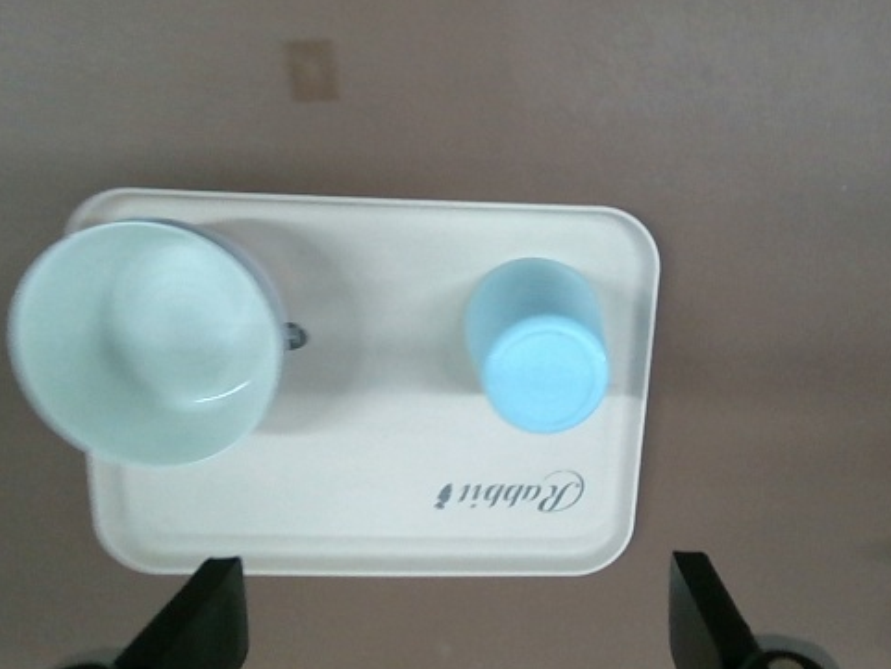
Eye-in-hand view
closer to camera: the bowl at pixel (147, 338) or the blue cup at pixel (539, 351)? the blue cup
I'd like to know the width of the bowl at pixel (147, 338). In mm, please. 122 mm
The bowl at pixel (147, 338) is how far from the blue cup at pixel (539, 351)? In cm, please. 21.1 cm
